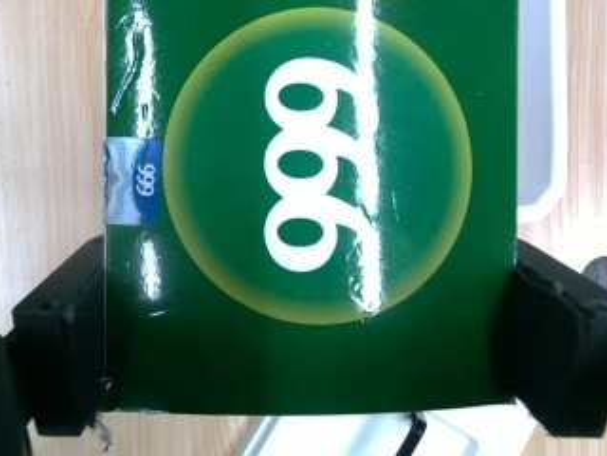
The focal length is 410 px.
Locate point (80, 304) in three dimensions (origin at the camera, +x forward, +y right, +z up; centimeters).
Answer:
(6.5, -3.7, -1.3)

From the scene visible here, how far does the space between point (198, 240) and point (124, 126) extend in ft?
0.081

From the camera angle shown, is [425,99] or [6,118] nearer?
[425,99]

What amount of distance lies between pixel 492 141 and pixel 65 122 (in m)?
0.277

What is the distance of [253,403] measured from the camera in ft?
0.253

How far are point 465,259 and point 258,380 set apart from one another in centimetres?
4.5

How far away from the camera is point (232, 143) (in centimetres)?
7.5

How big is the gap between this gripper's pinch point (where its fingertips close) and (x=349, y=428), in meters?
0.253

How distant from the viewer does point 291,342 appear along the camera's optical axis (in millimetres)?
78

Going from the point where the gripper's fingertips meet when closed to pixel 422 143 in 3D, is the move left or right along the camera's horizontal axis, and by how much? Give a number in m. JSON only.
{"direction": "right", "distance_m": 0.023}

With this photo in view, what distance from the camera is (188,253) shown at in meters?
0.075

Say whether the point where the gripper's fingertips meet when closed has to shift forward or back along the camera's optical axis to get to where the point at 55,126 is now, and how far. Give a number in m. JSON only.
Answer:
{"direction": "forward", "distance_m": 0.153}

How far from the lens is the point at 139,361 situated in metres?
0.075

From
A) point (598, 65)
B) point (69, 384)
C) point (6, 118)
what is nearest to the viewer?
point (69, 384)

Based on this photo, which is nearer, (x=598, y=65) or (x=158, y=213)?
(x=158, y=213)

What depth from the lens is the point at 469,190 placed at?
0.263 feet

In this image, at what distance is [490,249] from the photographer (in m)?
0.082

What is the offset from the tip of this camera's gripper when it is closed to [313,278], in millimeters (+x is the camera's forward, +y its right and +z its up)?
(-35, 3, -3)

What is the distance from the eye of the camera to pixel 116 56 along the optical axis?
0.071m

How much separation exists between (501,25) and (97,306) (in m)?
0.090

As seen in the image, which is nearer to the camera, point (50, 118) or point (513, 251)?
point (513, 251)

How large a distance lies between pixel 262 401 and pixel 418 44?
0.238 feet

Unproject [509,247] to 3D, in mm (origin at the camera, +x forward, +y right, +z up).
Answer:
(82, 39, -4)

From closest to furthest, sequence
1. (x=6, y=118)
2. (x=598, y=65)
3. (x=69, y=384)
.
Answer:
(x=69, y=384) < (x=6, y=118) < (x=598, y=65)

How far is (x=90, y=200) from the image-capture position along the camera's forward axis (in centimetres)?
27.1

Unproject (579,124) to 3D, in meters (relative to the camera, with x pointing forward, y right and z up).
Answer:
(0.351, 0.221, 0.083)

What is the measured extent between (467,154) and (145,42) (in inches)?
2.46
